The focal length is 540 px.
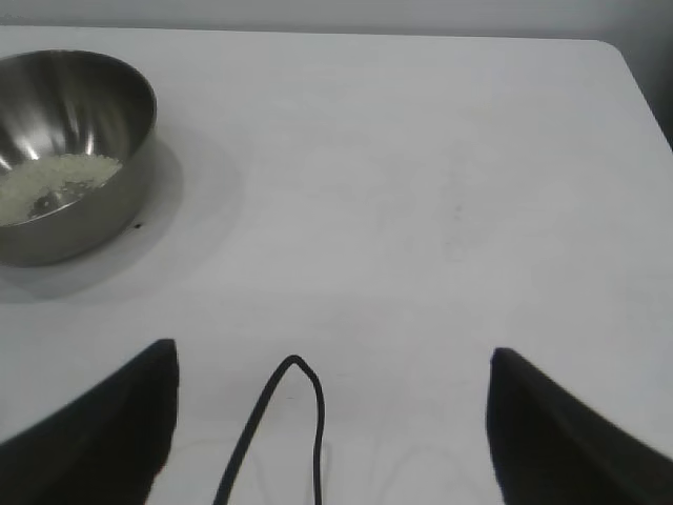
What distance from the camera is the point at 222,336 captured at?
37.3cm

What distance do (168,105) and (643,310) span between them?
47.0 cm

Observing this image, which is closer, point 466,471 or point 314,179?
point 466,471

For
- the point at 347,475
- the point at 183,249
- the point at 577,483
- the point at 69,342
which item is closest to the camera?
the point at 577,483

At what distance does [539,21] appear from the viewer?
649 millimetres

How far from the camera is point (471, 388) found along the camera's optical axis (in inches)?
13.51

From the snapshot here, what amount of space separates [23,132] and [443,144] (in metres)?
0.376

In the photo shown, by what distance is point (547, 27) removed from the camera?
0.653 meters

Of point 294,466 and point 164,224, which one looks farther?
point 164,224

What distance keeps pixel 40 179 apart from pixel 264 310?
9.71 inches

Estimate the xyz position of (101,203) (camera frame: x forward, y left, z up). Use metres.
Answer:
(0.383, 0.169, 0.027)

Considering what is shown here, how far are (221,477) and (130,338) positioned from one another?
0.121 metres

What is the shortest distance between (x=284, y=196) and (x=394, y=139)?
0.126 meters

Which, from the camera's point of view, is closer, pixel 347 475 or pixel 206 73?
pixel 347 475

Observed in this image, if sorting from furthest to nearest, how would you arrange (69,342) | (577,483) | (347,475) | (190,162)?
(190,162)
(69,342)
(347,475)
(577,483)

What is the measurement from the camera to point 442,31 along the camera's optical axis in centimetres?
67.3

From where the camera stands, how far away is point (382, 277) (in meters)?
0.405

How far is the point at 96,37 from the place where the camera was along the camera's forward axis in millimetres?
662

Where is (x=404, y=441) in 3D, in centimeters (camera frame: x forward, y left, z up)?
(32.2, -3.8, -11.9)

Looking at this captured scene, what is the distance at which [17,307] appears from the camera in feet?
1.290

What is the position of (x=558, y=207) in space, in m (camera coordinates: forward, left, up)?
(0.451, -0.182, 0.028)

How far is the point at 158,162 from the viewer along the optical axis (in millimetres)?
504

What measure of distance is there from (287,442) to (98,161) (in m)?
0.310
